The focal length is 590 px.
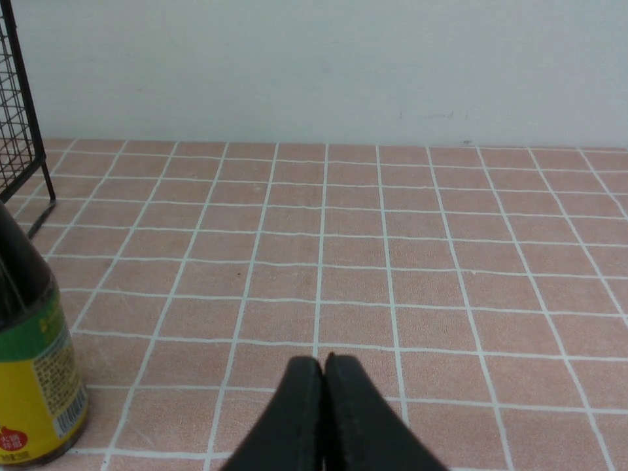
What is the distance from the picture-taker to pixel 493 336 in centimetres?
35.8

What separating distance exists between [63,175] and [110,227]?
4.34 inches

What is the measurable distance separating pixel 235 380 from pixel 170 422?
41 mm

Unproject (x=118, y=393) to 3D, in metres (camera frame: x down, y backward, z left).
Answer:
(0.083, -0.309, 0.102)

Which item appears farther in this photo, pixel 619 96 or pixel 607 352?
pixel 619 96

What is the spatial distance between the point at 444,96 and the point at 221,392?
376 mm

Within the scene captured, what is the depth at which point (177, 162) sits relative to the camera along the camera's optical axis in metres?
0.543

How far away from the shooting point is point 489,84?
56.0cm

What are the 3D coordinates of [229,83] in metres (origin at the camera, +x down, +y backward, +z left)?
(-0.142, -0.558, 0.079)

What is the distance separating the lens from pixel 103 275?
15.57 inches

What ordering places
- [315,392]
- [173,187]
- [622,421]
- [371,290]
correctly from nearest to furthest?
[315,392], [622,421], [371,290], [173,187]

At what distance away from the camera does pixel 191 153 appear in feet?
1.841

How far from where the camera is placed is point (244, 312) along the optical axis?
36.4cm

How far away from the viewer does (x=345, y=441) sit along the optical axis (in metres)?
0.083

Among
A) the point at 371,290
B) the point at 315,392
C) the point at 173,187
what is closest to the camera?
the point at 315,392

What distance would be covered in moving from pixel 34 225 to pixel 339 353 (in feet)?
0.857

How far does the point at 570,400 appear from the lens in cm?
31.8

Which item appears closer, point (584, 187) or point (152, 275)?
point (152, 275)

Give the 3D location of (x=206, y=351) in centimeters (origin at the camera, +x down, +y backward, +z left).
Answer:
(6.6, -33.5, 6.1)

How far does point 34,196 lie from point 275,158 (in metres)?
0.210

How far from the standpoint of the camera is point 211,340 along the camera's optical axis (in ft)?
1.123

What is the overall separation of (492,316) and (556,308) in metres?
0.044

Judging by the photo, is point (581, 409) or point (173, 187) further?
point (173, 187)
